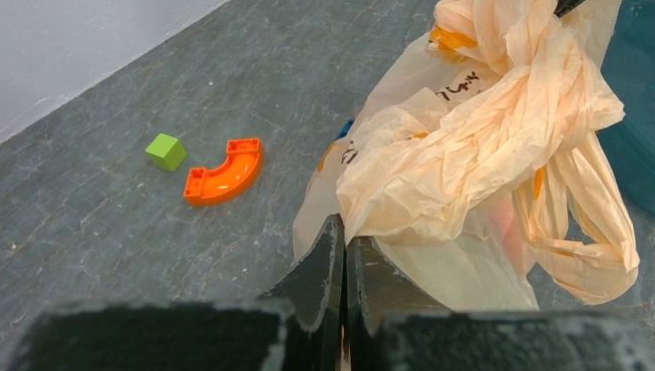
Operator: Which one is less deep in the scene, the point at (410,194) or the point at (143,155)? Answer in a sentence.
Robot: The point at (410,194) is nearer.
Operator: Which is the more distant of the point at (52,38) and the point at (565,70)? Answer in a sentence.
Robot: The point at (52,38), it's more distant.
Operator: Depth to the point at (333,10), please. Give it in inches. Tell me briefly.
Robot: 22.1 inches from the camera.
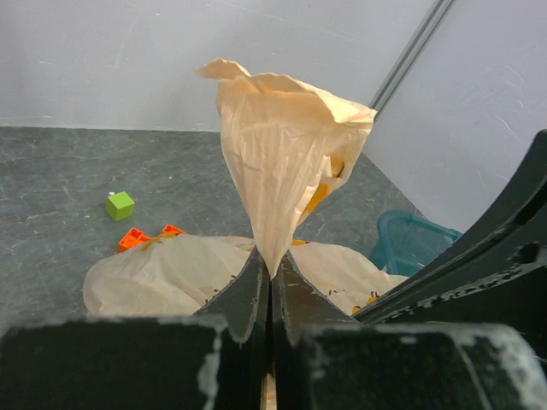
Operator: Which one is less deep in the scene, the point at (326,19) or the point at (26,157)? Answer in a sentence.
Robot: The point at (26,157) is nearer.
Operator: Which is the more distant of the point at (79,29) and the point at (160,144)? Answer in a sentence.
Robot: The point at (160,144), it's more distant.
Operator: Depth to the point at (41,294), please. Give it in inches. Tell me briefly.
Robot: 14.8 inches from the camera.
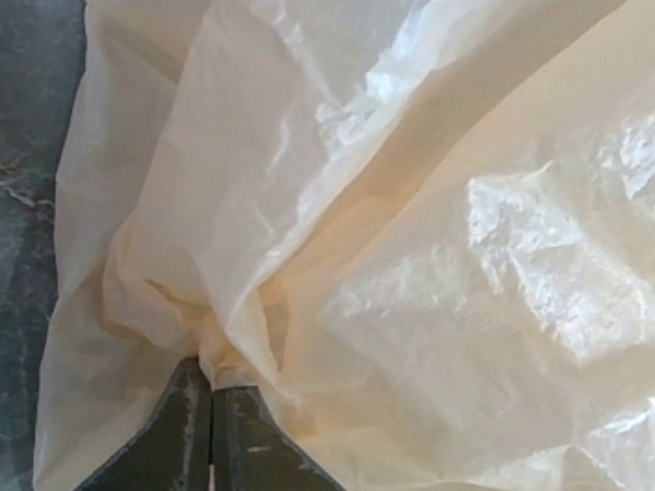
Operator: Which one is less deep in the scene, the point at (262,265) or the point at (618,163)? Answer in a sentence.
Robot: The point at (262,265) is nearer.
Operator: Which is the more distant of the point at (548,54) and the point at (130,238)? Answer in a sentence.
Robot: The point at (548,54), it's more distant.
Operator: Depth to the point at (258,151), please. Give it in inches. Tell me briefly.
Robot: 5.5 inches from the camera.
